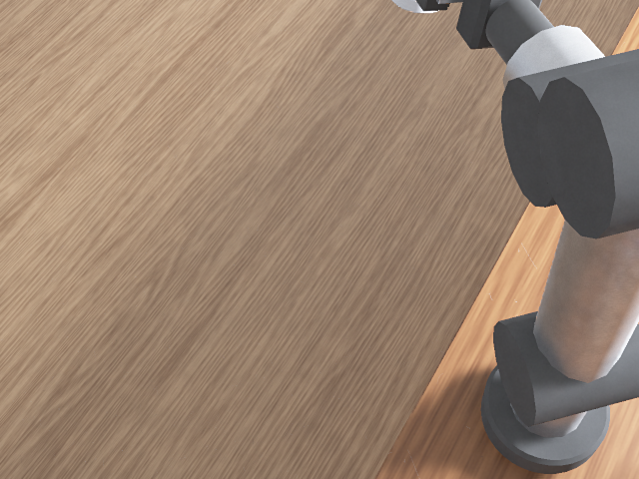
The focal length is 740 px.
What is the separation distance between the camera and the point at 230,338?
1.591m

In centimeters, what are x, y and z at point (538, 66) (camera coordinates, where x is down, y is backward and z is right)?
(-11.7, -50.2, 14.8)

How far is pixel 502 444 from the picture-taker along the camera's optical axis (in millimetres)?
688

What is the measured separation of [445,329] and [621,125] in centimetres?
123.7

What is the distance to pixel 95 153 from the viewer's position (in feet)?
6.266

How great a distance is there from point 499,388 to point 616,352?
0.604ft

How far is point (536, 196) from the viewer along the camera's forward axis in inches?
19.63

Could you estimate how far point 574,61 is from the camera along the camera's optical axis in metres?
0.490

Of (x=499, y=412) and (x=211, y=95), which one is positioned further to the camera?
(x=211, y=95)

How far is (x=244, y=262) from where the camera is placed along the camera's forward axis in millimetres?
1692

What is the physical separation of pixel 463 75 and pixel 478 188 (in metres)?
0.370

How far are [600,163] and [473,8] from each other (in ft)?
0.842

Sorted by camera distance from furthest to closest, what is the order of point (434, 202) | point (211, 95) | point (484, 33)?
point (211, 95) → point (434, 202) → point (484, 33)

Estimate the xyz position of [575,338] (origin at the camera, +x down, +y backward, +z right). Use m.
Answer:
(0.070, -0.525, 0.181)

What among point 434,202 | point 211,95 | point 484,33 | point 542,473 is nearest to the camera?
point 484,33

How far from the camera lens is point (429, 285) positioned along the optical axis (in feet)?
5.321

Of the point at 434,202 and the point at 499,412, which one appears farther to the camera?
the point at 434,202

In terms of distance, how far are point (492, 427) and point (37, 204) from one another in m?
1.451

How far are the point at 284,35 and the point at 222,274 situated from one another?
0.783 metres

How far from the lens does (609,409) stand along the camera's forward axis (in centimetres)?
69.3

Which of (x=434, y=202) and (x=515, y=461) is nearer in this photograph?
(x=515, y=461)

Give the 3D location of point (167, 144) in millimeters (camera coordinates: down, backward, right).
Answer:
(-244, -1907, -390)

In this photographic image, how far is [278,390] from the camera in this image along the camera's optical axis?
1518 mm
